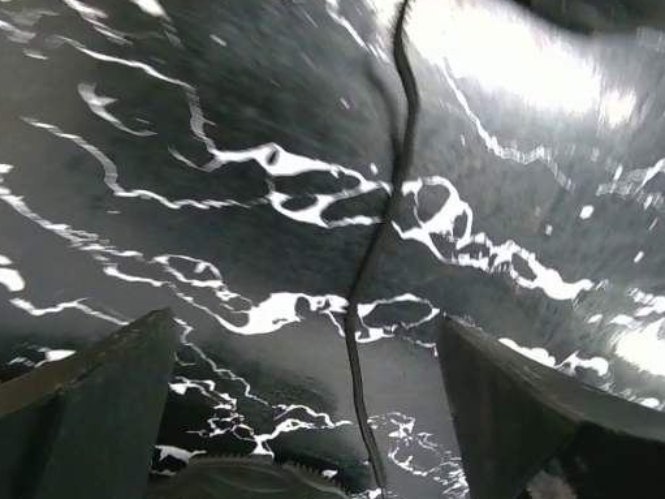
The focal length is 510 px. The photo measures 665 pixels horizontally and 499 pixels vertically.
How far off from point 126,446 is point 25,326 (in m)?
0.13

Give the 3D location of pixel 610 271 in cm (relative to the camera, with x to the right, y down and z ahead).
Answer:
(11.1, 0.9, 20.5)

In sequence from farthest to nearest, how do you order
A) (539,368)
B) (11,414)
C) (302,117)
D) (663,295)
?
1. (663,295)
2. (302,117)
3. (539,368)
4. (11,414)

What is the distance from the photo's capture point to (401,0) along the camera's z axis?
0.17m

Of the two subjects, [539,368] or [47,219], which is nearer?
[539,368]

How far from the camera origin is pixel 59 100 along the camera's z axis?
0.18m

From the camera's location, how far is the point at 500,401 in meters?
0.10

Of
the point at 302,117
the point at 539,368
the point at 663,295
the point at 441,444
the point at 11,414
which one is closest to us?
the point at 11,414

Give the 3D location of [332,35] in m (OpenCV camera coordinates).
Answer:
(0.000, -0.073, 0.176)

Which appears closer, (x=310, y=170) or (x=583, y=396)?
(x=583, y=396)

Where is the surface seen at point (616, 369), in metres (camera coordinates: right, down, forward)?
(0.122, 0.052, 0.220)

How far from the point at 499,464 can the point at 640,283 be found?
144 mm

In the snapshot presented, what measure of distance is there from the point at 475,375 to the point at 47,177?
0.17 m

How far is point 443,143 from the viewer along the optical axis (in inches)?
7.41

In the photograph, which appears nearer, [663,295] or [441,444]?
[663,295]

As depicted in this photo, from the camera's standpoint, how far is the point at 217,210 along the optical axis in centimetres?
19.5

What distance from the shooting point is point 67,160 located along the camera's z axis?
0.19 m

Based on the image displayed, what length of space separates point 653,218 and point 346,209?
119mm

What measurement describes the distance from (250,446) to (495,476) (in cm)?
15.3

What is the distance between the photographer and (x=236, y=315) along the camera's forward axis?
0.687ft

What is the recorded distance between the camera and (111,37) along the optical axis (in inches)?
6.86

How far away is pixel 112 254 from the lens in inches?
7.86

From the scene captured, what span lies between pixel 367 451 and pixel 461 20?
18.3cm
